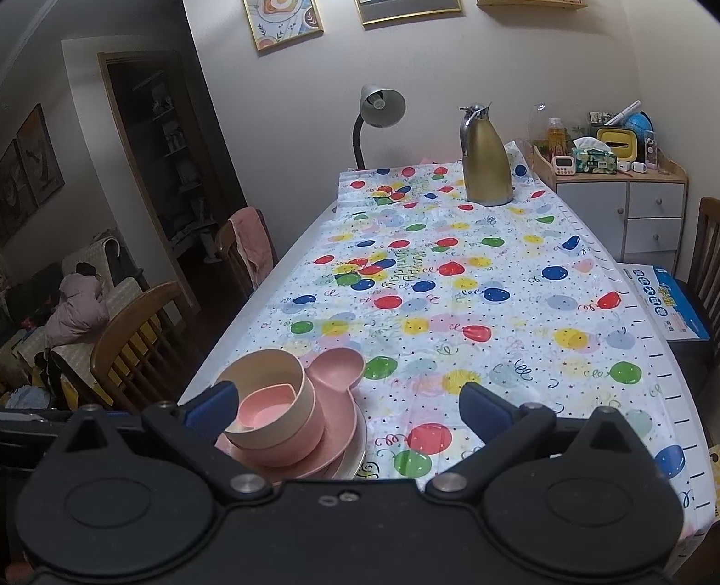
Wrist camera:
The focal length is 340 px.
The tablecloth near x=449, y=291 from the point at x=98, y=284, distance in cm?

Approx. 182 centimetres.

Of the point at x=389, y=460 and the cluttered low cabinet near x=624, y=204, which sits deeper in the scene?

The cluttered low cabinet near x=624, y=204.

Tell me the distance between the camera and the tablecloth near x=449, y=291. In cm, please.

Approx. 59 centimetres.

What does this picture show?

A robot's two dark arms or jaws with blue tips reach over a long table in a home, with stacked dishes, a gold jug and a lamp around it and a cabinet behind.

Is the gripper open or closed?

The blue-tipped parts at the bottom are spread apart, so it looks open.

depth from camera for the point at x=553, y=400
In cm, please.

Approx. 35 centimetres.

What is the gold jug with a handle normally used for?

Holding and pouring drinks

